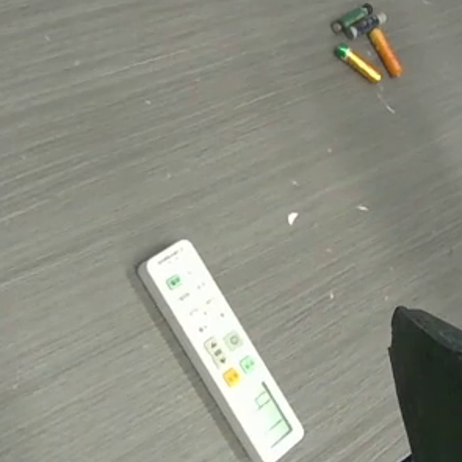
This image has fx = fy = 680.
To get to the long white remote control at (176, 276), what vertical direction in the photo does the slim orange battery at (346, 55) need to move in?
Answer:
Down.
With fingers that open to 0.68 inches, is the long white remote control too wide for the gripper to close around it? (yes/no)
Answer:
Yes.
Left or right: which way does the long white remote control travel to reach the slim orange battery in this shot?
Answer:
Right.
